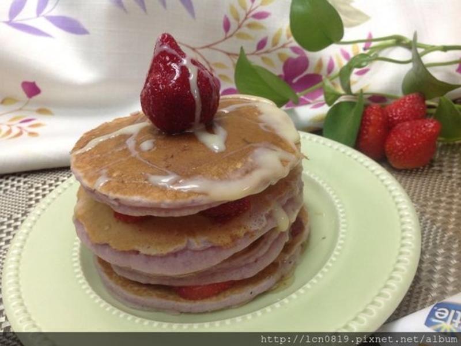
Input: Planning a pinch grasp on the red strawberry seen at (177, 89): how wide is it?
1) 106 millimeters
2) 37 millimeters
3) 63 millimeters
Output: 2
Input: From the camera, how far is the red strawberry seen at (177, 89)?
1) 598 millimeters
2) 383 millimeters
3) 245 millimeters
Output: 2
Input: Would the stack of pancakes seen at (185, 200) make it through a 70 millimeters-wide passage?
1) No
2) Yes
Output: 1
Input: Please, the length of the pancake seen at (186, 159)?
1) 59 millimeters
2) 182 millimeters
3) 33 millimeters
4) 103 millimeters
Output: 4
